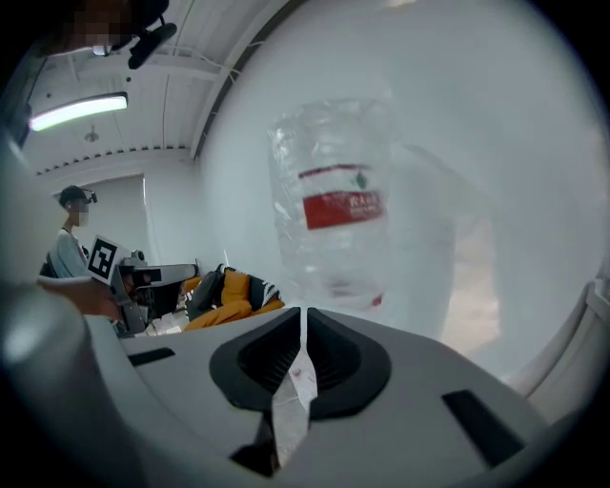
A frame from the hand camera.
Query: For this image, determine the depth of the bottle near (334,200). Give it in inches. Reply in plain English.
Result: The range from the camera to the bottle near (334,200) is 9.1in.
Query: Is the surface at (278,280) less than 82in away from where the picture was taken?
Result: Yes.
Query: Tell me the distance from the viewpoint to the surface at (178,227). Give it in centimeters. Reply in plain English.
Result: The surface at (178,227) appears at a camera distance of 208.5cm.
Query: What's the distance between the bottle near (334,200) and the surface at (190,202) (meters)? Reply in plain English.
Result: The estimated distance from the surface at (190,202) to the bottle near (334,200) is 3.049m.
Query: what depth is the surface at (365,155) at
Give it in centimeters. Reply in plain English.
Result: The range from the camera to the surface at (365,155) is 22.9cm.
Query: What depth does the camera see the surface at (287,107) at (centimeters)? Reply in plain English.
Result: In camera coordinates, the surface at (287,107) has a depth of 61.7cm.
